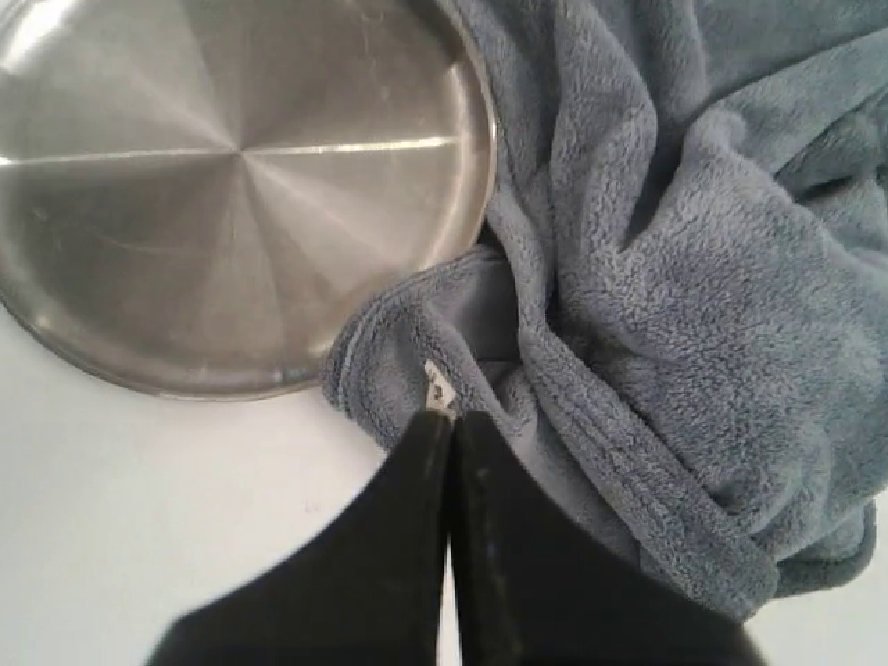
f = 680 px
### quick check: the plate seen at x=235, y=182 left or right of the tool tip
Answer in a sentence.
To grasp the plate seen at x=235, y=182, the jaws have to slide left.

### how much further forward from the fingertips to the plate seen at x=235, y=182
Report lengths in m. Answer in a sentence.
Along where the gripper points, the separation between its tips and the plate seen at x=235, y=182 is 0.245 meters.

